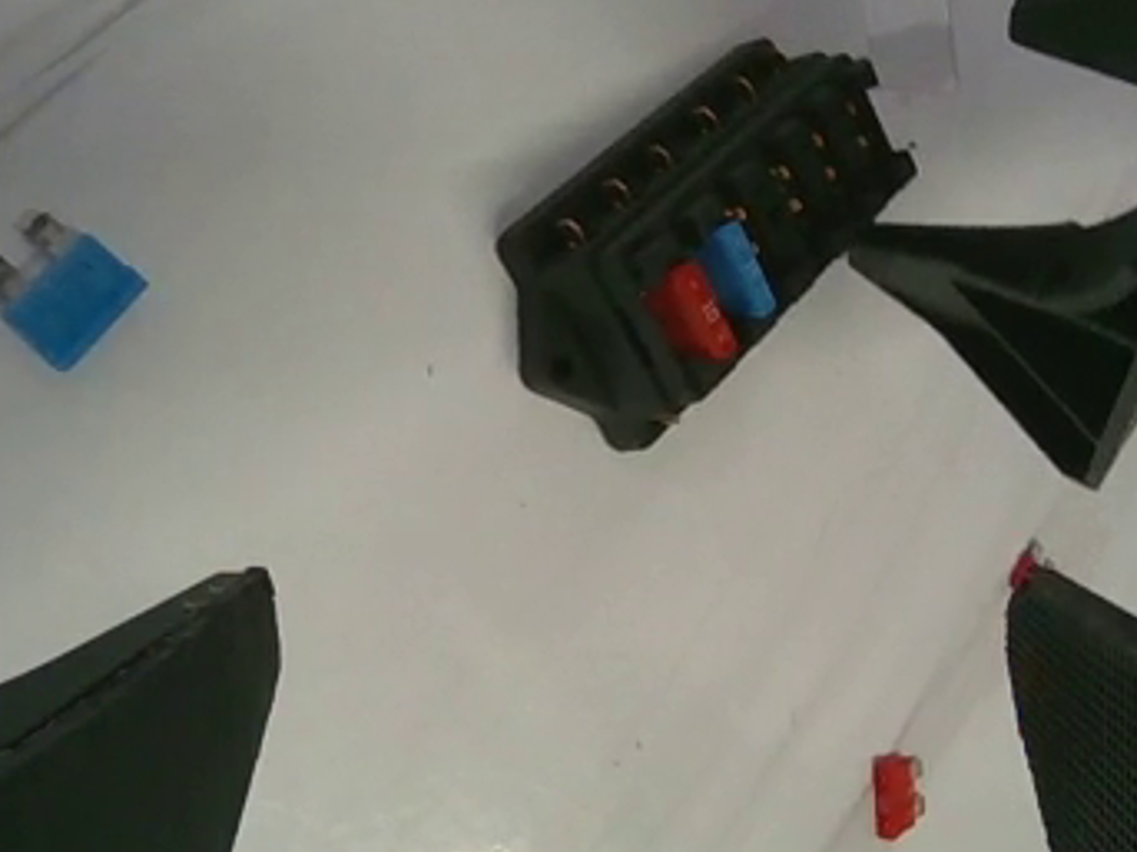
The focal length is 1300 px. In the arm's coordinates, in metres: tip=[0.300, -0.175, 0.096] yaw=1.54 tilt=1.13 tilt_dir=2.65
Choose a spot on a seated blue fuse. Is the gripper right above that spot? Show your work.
Seated blue fuse: at (730, 266)
Spot straight below the gripper: (231, 565)
Gap right in the picture: about 0.081 m
Gap up in the picture: about 0.056 m
Picture right, in the arm's axes = (cos(yaw), sin(yaw)) = (cos(1.54), sin(1.54)) = (0.031, 1.000)
Picture up, in the arm's axes = (-sin(yaw), cos(yaw)) = (-1.000, 0.031)
Move = gap right * picture right + gap up * picture up = 0.081 * (0.031, 1.000) + 0.056 * (-1.000, 0.031) = (-0.053, 0.083) m
New position = tip + move = (0.300, -0.175) + (-0.053, 0.083) = (0.247, -0.092) m
Length of the move = sqrt((-0.053)^2 + 0.083^2) = 0.098 m
Lined up (within 0.02 m)? 0.098 >= 0.02, so no
